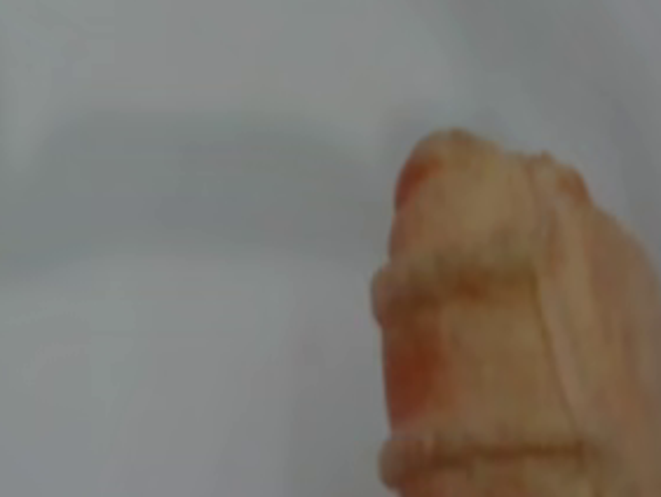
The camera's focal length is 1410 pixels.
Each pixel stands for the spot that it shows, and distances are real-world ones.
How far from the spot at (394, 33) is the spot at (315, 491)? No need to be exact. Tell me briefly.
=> Straight line: 215 mm.
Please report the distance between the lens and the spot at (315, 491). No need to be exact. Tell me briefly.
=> Maybe 401 mm.
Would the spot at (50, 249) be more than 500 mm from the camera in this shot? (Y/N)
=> N
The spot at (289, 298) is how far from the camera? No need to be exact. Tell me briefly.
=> About 442 mm.
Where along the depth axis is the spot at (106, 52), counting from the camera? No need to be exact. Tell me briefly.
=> Approximately 482 mm.
